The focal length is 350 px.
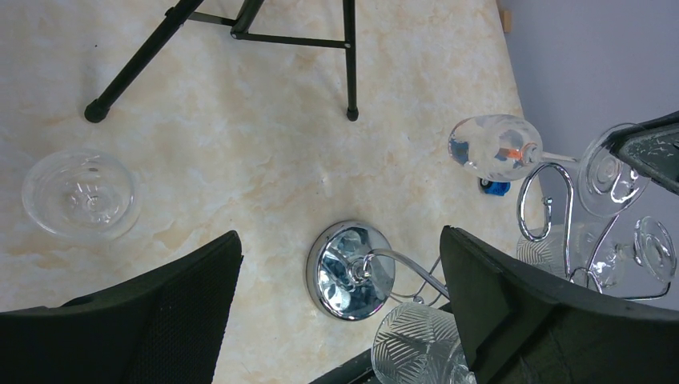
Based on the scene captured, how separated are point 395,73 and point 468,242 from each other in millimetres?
544

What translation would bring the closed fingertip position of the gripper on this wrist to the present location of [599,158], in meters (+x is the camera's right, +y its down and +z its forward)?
(0.181, -0.044, 0.095)

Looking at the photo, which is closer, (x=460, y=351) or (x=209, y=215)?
(x=460, y=351)

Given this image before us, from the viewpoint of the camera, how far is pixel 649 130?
0.765 feet

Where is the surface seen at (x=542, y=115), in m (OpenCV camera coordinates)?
(0.488, -0.189, 0.849)

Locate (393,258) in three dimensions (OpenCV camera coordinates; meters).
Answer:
(0.074, 0.102, 0.534)

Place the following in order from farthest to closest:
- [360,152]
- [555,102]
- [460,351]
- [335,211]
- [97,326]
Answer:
[555,102]
[360,152]
[335,211]
[460,351]
[97,326]

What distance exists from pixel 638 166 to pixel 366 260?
0.349m

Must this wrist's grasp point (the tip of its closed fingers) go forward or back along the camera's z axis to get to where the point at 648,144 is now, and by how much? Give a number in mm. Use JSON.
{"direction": "forward", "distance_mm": 84}

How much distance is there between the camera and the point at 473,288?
0.371 feet

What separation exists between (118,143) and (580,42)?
0.895 meters

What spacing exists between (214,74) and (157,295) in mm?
431

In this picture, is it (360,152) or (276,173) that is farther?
(360,152)

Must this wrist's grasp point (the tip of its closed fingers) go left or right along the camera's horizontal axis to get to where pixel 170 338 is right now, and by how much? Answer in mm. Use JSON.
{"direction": "left", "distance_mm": 43}

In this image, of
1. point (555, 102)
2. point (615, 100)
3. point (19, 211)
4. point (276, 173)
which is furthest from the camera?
point (555, 102)

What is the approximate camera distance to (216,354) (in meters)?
0.117

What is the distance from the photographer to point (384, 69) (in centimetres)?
60.3

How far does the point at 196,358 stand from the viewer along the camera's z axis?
100 mm

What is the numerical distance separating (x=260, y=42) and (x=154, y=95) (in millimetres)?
165

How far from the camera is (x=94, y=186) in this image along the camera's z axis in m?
0.371

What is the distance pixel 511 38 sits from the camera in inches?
34.34

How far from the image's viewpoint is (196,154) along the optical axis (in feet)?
1.406

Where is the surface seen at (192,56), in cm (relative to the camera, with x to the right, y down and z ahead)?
(-19.5, -17.3, 43.8)

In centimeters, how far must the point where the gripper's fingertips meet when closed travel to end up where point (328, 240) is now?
34.9

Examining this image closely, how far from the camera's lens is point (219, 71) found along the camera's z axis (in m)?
0.454

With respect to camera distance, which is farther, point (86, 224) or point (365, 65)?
point (365, 65)

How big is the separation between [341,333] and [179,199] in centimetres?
29.1
